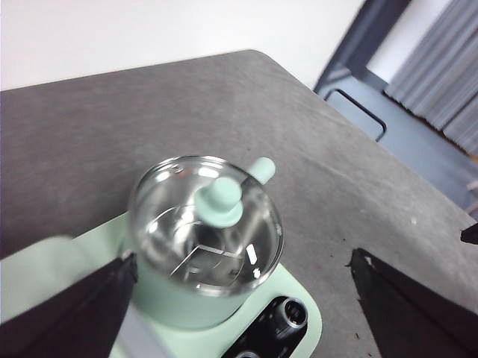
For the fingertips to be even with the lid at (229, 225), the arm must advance 19.2 centimeters.
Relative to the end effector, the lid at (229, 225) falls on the left.
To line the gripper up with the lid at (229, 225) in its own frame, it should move 1.6 centimeters to the left and 8.9 centimeters down.
